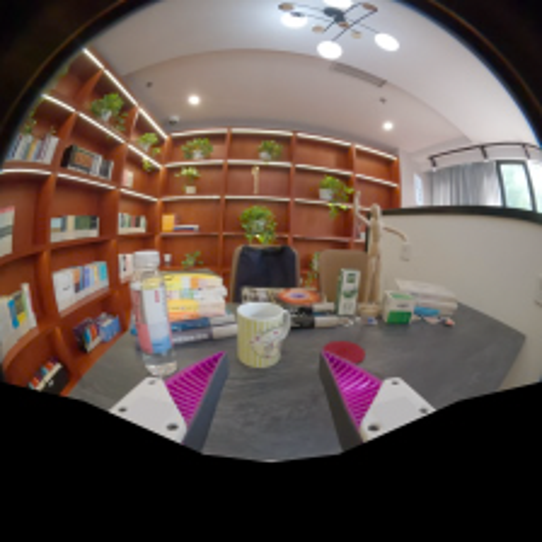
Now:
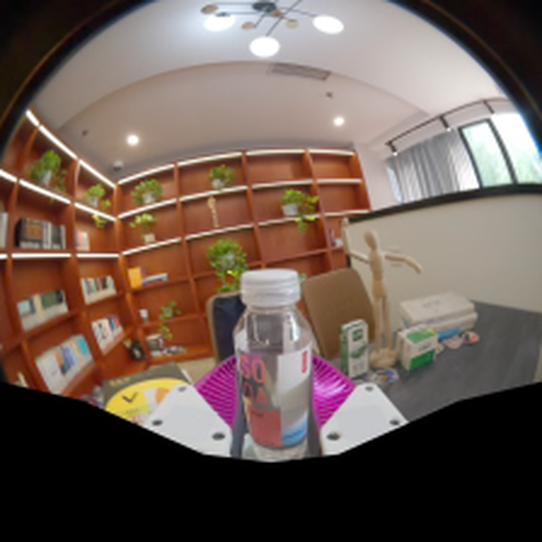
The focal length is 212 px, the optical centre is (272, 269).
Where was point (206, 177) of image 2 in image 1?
[256, 148]
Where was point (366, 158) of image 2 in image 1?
[407, 166]
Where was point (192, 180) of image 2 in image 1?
[242, 147]
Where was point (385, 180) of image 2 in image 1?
[420, 191]
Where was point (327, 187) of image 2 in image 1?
[365, 183]
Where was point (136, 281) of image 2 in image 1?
[168, 226]
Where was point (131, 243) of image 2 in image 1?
[172, 191]
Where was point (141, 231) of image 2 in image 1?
[184, 182]
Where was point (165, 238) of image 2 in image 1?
[205, 193]
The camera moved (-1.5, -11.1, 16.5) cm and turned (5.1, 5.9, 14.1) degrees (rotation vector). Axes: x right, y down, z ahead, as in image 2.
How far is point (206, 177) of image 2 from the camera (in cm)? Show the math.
Match in image 1: (256, 148)
Lens distortion: too large to triangulate
Depth: about 222.5 cm
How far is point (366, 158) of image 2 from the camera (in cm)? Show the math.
Match in image 1: (407, 166)
Lens distortion: too large to triangulate
Depth: about 244.5 cm
